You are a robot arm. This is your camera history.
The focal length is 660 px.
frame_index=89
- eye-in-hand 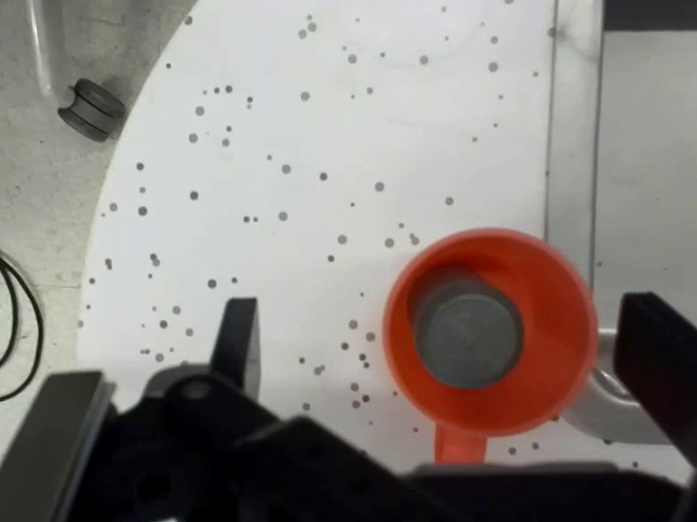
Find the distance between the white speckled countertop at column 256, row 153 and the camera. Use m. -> 0.23m
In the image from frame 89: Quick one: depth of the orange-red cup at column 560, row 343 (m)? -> 0.19m
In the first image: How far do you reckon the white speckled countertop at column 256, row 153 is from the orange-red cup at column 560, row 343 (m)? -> 0.12m
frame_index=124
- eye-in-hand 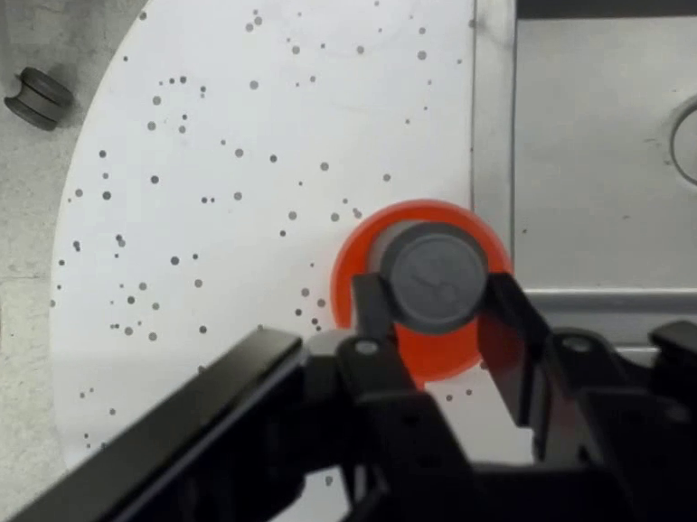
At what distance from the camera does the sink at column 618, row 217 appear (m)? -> 0.32m
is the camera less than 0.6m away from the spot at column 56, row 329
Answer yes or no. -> yes
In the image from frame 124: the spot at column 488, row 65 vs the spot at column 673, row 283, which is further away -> the spot at column 673, row 283
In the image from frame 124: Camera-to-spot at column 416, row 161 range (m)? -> 0.25m
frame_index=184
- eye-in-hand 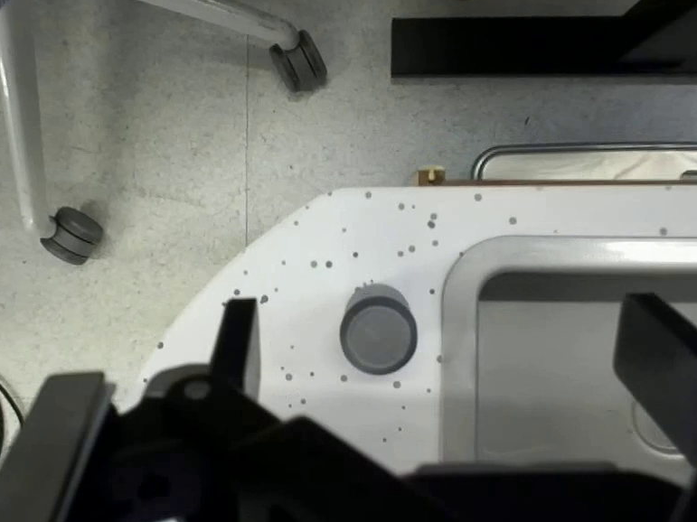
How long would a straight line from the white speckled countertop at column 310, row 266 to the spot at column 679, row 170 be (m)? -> 0.26m
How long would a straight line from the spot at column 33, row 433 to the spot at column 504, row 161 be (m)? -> 0.36m
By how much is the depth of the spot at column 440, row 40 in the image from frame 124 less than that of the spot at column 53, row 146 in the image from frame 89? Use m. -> 0.58m
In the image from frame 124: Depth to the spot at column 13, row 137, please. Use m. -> 0.82m
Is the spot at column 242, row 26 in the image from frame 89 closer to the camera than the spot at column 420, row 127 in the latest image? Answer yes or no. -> yes
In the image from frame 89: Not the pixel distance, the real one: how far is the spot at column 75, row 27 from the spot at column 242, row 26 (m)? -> 0.69m
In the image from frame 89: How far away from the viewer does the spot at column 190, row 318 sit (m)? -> 0.24m
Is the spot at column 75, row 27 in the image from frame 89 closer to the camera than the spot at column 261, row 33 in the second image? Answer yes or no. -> no
